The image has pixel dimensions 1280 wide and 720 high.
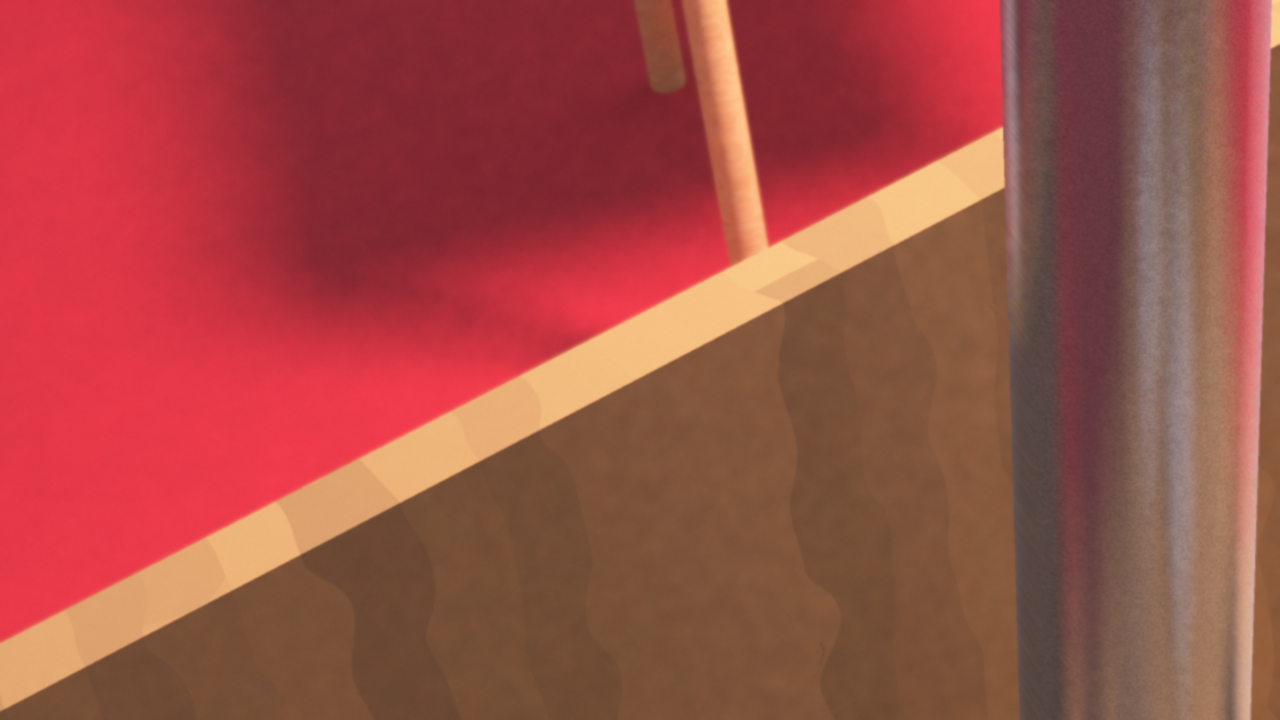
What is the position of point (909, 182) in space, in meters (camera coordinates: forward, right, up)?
(0.844, 0.065, 0.043)

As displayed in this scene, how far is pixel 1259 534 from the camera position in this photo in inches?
37.59

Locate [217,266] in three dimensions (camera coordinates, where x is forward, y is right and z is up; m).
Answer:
(2.675, -0.323, 0.071)

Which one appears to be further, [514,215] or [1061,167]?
[514,215]

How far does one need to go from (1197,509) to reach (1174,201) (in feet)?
0.249

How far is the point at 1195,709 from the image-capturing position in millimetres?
711

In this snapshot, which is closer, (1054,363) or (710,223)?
(1054,363)

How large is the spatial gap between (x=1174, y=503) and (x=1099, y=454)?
0.019 m

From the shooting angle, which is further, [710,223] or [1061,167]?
[710,223]

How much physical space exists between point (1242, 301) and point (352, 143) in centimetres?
215.5

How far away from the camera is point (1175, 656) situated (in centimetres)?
69.9

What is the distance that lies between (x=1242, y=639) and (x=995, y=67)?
6.657ft

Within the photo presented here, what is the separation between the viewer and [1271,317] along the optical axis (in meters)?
0.913

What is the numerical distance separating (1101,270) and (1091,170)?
0.074 ft

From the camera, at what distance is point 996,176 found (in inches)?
33.07

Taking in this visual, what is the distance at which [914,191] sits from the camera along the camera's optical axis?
2.758ft

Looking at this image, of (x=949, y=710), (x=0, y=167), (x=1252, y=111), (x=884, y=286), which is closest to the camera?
(x=1252, y=111)

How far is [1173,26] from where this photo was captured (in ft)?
1.983

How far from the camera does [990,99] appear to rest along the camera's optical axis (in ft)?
8.803

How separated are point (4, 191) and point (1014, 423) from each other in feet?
7.207

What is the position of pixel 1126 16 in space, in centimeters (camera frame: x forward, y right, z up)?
(60.3, 8.4, 5.9)

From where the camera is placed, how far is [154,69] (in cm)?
290.4

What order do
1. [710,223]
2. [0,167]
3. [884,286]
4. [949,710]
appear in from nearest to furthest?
[884,286] < [949,710] < [710,223] < [0,167]
